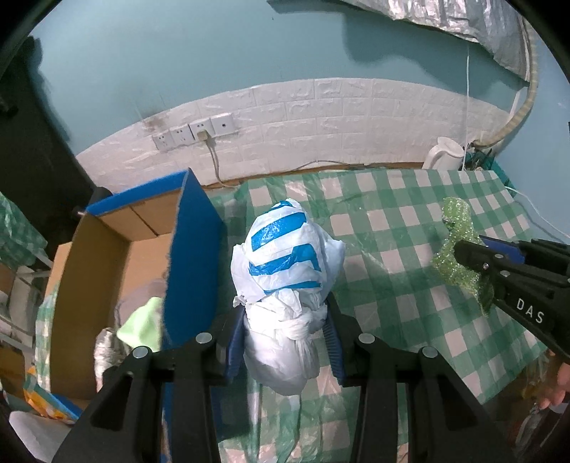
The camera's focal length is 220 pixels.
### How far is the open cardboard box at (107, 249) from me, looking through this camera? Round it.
Seen from the camera, the open cardboard box at (107, 249) lies at a depth of 29 cm.

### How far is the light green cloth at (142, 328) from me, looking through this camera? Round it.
Seen from the camera, the light green cloth at (142, 328) lies at a depth of 19 cm.

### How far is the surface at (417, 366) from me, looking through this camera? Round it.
Seen from the camera, the surface at (417, 366) lies at a depth of 6 cm.

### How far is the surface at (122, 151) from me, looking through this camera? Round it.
Seen from the camera, the surface at (122, 151) lies at a depth of 69 cm.

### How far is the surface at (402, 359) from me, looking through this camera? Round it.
Seen from the camera, the surface at (402, 359) lies at a depth of 7 cm.

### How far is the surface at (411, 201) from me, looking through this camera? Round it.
Seen from the camera, the surface at (411, 201) lies at a depth of 32 cm.

